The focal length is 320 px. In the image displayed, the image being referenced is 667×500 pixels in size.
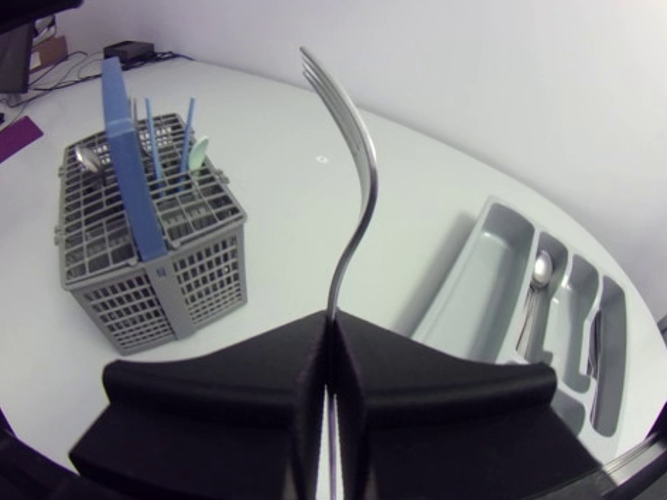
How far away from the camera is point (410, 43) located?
564 mm

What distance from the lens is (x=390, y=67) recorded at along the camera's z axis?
2.038ft

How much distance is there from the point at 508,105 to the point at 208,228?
0.62 m

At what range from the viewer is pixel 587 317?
1.074 ft

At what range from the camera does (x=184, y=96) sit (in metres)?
0.64

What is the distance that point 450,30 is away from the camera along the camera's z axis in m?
0.51

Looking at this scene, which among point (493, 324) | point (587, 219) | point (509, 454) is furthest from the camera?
point (587, 219)

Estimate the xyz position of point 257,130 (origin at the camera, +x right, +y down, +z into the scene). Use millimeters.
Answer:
(-141, -221, 558)

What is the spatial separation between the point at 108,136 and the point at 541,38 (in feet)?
2.24

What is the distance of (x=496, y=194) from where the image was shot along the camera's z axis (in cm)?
54.5

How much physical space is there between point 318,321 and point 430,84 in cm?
67.2

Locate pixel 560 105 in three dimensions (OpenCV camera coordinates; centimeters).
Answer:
(45.6, -28.3, 47.6)

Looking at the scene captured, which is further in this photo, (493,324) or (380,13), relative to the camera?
(380,13)

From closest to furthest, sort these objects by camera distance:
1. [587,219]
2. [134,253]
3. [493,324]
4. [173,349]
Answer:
[134,253], [173,349], [493,324], [587,219]

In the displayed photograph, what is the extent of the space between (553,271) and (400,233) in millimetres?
234

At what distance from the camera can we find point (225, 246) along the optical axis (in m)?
0.23

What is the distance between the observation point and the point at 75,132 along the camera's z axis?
488 millimetres

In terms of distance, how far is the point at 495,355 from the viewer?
0.27 m

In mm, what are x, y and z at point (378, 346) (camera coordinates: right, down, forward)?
(9, 20, 64)

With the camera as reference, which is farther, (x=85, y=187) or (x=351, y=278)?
(x=351, y=278)

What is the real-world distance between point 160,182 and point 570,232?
673 millimetres

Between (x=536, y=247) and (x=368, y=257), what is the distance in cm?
22.5
